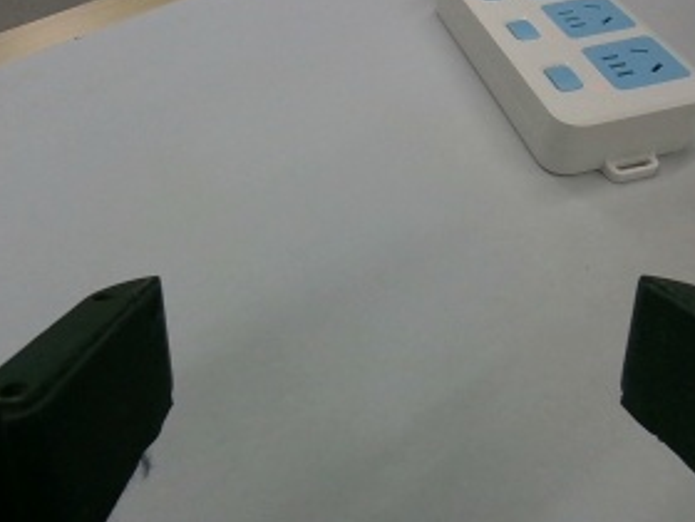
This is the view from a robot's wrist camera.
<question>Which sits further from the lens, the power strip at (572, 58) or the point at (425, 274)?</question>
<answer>That would be the power strip at (572, 58).</answer>
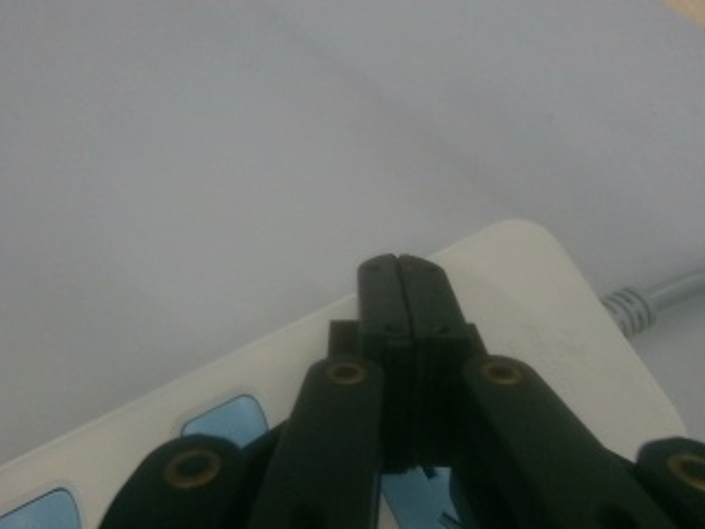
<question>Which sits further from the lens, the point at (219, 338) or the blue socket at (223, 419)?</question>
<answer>That would be the point at (219, 338).</answer>
